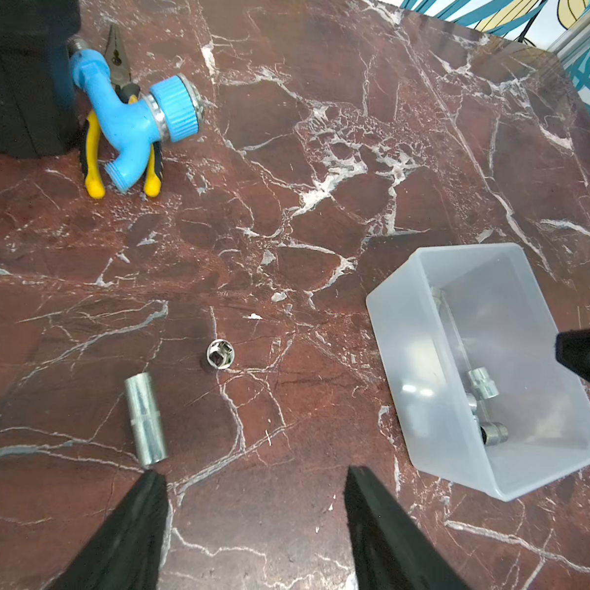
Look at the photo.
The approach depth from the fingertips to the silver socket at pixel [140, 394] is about 0.09 m.
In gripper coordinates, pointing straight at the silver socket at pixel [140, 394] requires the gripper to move down.
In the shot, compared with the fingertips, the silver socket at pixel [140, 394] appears higher.
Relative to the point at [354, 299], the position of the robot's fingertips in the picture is lower.
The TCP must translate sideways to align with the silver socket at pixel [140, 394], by 0.07 m to the left.
